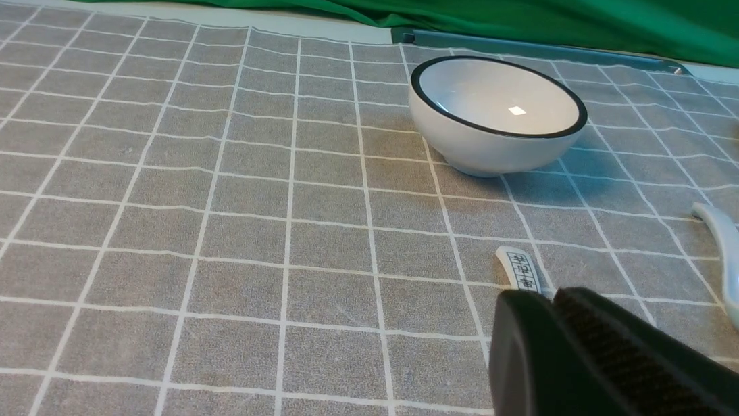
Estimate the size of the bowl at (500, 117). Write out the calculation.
True size ≈ 11.2 cm
Opposite edges: (413, 117), (587, 117)
Apparent size = 587 - 413 = 174 px
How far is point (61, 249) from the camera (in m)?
0.33
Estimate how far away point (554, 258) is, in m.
0.36
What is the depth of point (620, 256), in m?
0.37
